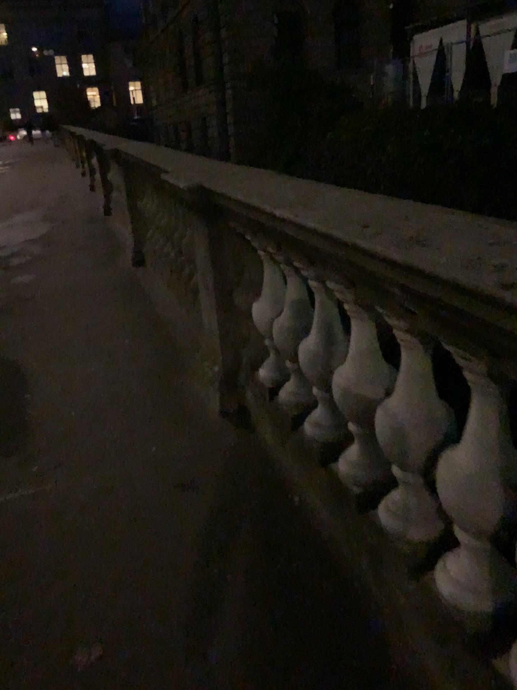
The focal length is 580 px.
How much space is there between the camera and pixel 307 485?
2012 millimetres

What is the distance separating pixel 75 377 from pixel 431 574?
2.42m

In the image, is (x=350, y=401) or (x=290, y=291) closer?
(x=350, y=401)

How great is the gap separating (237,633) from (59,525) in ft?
2.73

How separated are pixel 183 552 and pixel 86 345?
2.11 m

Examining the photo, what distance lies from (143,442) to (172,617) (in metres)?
1.01

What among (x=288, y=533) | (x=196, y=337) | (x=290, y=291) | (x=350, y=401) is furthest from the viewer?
(x=196, y=337)

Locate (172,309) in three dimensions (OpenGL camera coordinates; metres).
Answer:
(-0.60, 0.20, -4.10)

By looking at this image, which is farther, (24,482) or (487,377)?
(24,482)

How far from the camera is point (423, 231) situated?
1126 mm

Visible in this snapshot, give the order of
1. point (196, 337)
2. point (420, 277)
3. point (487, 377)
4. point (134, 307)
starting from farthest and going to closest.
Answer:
point (134, 307), point (196, 337), point (487, 377), point (420, 277)

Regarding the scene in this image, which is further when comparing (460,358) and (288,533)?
(288,533)

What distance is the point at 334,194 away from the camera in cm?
161

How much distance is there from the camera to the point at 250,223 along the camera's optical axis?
2053mm

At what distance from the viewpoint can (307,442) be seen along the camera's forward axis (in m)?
2.03

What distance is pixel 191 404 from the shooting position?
2863mm

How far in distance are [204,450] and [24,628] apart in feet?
3.18

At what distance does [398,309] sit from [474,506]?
42 cm

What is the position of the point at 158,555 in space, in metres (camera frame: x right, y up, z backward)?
(-0.32, -0.71, -1.88)

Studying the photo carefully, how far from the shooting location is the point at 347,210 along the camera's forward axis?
139 cm

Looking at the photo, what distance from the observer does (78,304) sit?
4.52 meters

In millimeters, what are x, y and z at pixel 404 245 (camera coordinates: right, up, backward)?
(269, 169, -1058)

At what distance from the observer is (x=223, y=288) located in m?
2.56
